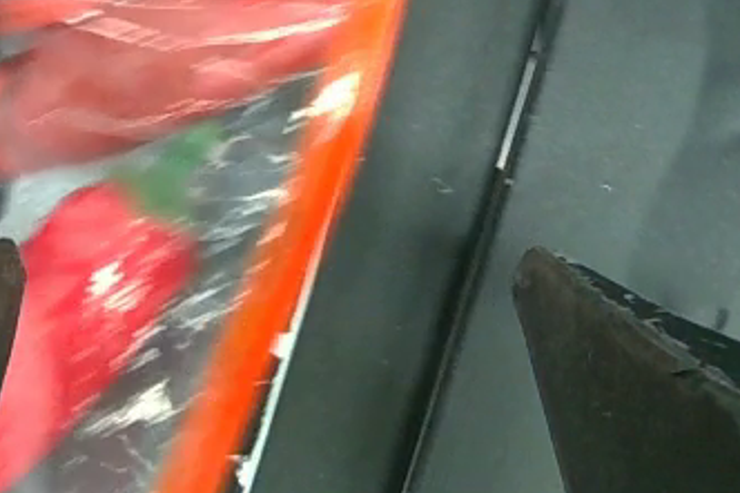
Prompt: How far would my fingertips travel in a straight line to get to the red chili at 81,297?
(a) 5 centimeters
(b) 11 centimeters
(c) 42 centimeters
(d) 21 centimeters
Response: b

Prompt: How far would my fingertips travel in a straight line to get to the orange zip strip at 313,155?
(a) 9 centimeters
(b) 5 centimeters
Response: a

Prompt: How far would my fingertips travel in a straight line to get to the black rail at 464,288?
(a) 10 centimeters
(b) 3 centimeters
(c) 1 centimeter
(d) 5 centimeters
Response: a

